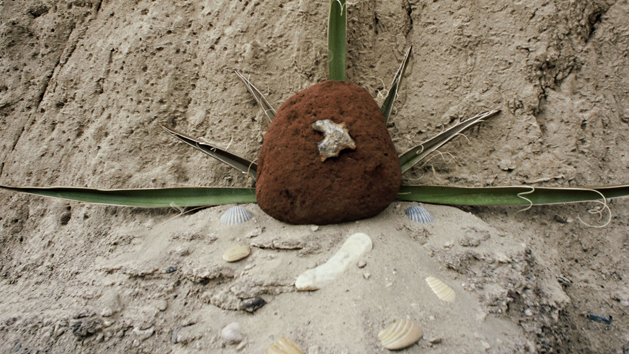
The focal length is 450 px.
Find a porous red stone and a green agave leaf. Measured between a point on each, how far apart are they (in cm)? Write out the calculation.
Porous red stone: at (328, 177), depth ≈ 57.0 cm
Green agave leaf: at (541, 194), depth ≈ 60.0 cm
Offset in the image plane ≈ 28.3 cm
Depth offset = 60.0 − 57.0 = 3.0 cm
Distance = √(offset in the image plane² + depth offset²) = √(28.3² + 3.0²) = 28.5 cm
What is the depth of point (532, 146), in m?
0.659
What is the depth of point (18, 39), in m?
0.796
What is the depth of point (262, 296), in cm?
49.4
